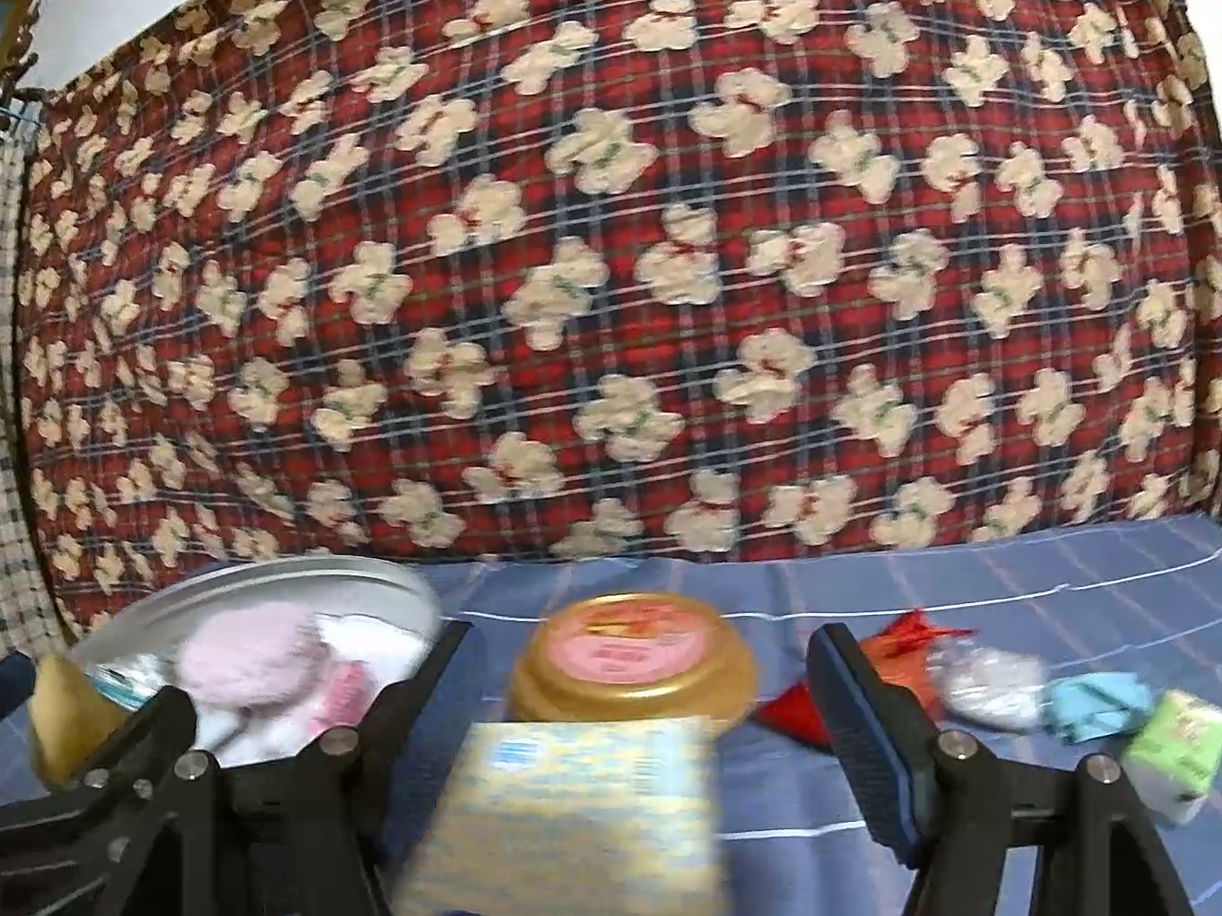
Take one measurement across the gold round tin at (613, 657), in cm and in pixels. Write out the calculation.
True size ≈ 10.8 cm
Edge pixels: (525, 652), (755, 667)
Size in the image = √((755 - 525)² + (667 - 652)²) = 230 px
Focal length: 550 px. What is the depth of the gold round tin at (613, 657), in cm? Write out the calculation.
Distance = focal length × true size / size in the image = 550 × 10.8 / 230 = 25.8 cm
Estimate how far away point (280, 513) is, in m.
0.48
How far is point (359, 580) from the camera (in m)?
0.34
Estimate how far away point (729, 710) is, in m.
0.22
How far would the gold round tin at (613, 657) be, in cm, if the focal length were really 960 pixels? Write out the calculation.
Distance = focal length × true size / size in the image = 960 × 10.8 / 230 = 45.1 cm
